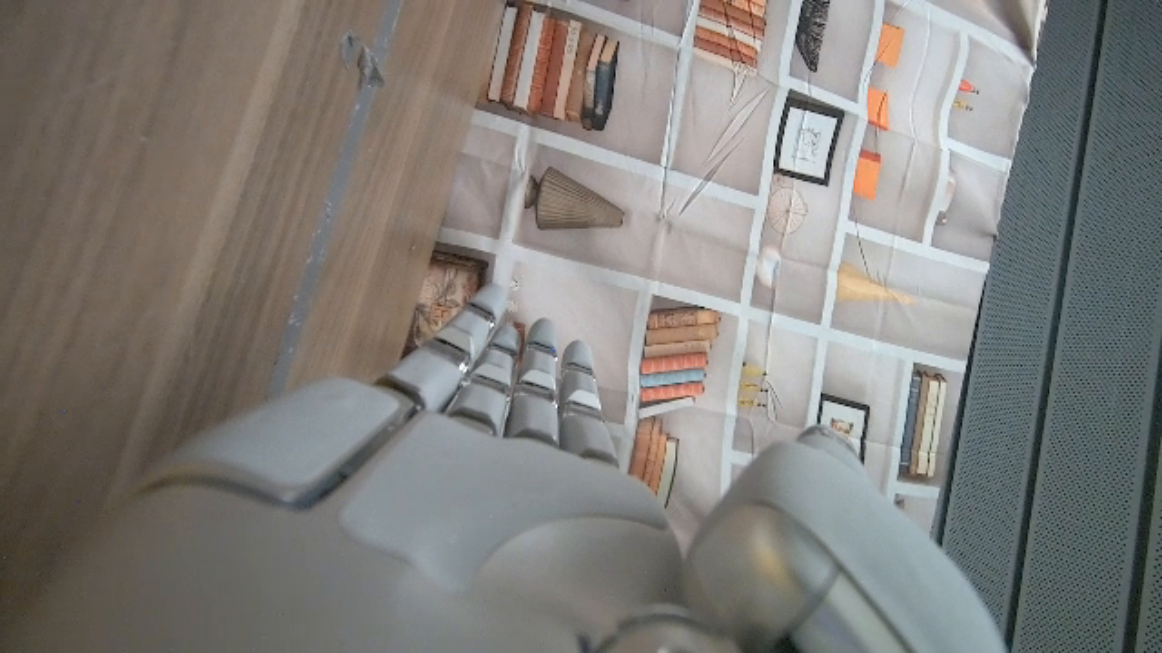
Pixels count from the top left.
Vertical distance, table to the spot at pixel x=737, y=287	16.3 inches
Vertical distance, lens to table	5.0 inches
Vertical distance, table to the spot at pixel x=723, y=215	14.3 inches
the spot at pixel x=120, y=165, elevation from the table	0.0 inches
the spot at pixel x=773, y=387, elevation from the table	20.1 inches
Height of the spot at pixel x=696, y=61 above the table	10.5 inches
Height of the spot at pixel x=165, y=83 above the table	0.0 inches
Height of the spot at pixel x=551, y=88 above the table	3.3 inches
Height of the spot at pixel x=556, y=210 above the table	5.2 inches
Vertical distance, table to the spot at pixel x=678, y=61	9.5 inches
